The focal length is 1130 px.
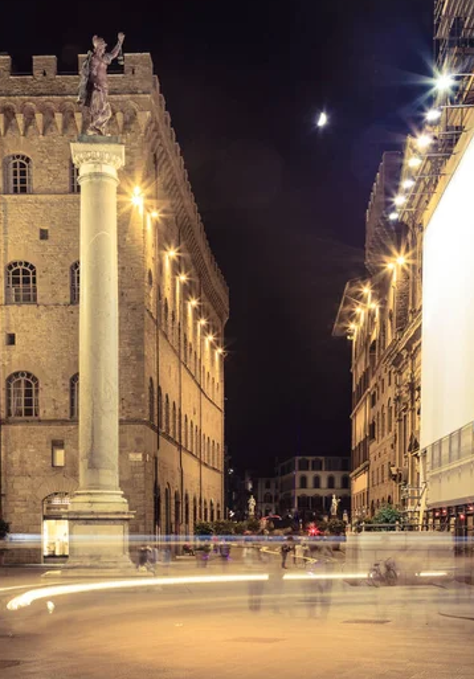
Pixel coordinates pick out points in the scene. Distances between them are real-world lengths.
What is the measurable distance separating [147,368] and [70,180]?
368 inches

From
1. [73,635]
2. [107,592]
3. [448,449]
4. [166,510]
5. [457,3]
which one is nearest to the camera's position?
[73,635]

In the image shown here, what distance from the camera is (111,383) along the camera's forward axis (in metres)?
35.1

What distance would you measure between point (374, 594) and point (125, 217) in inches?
1103

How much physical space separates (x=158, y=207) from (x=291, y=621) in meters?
38.3

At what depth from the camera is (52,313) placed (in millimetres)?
51655

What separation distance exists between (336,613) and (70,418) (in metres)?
30.1

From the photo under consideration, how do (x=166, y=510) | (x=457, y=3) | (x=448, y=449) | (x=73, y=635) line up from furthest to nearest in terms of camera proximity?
(x=166, y=510)
(x=457, y=3)
(x=448, y=449)
(x=73, y=635)

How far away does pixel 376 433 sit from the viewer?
76925 mm

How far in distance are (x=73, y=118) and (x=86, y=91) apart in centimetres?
1577

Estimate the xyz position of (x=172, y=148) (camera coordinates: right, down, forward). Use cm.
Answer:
(-348, -1032, 6103)

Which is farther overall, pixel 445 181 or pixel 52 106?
pixel 52 106

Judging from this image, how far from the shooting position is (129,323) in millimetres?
51149

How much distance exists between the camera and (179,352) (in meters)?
66.3

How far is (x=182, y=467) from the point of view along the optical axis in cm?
6707

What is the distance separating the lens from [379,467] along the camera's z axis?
74.9 m

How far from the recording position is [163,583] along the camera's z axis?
3268 centimetres

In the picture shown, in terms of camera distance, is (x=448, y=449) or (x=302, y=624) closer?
(x=302, y=624)

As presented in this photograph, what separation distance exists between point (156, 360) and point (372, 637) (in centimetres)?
3814

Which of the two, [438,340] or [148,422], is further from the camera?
[148,422]

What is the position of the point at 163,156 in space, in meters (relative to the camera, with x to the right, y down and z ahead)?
(-3.74, -9.30, 57.38)

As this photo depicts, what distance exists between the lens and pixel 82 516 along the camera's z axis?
3401 centimetres

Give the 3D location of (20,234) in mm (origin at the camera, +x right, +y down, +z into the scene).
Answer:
(-9926, -4797, 51782)
